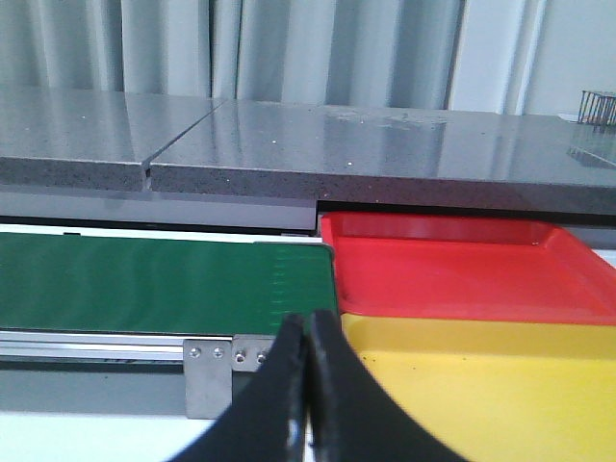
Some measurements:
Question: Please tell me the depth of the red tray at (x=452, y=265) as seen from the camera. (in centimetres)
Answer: 58.5 centimetres.

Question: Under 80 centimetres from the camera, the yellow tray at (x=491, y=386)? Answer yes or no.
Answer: Yes.

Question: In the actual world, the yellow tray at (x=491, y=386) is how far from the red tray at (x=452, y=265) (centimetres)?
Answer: 21.4 centimetres.

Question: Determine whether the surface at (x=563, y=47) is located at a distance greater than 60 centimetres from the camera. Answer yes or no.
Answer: Yes.

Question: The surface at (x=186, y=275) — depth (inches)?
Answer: 15.8 inches.

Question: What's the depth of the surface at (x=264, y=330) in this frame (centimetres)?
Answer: 33.4 centimetres.

